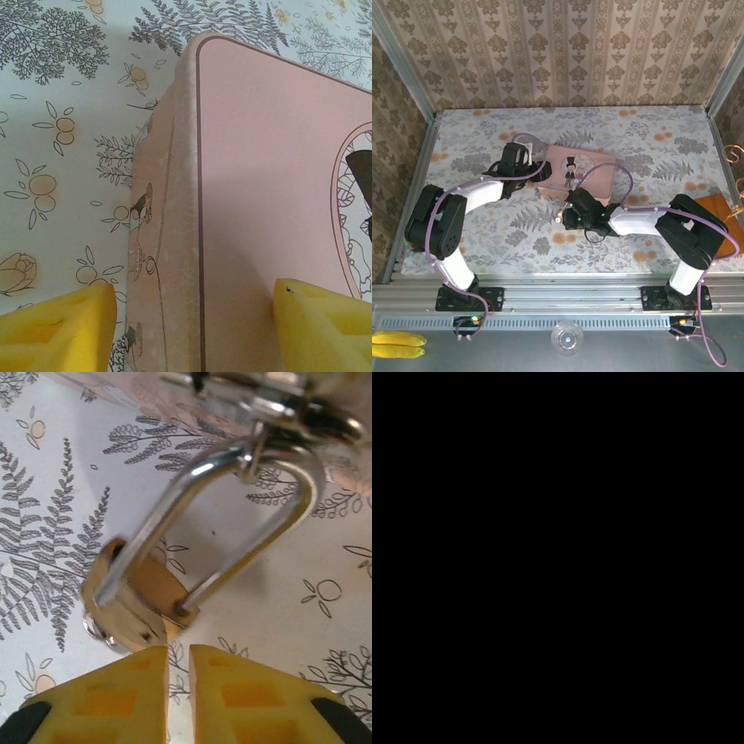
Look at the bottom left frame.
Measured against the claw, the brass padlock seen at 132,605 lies left.
